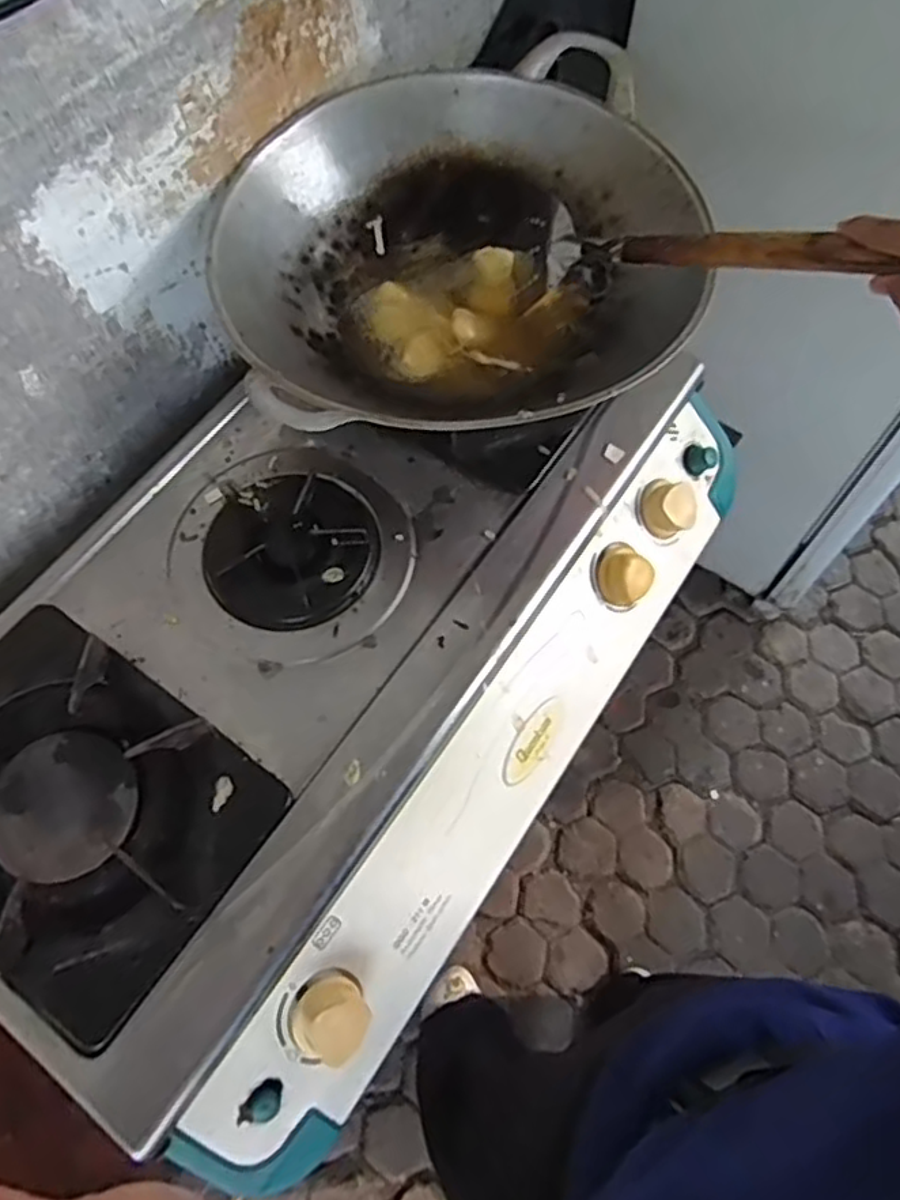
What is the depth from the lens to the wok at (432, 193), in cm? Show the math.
Opposite edges: (210, 229), (713, 229)
Actual size parallel to the image plane ~ 40.4 cm
Size in pixels = 713 - 210 = 503 px
Focal length ~ 800 px
Distance from the camera = focal length * actual size / size in pixels = 800 * 40.4 / 503 = 64.3 cm
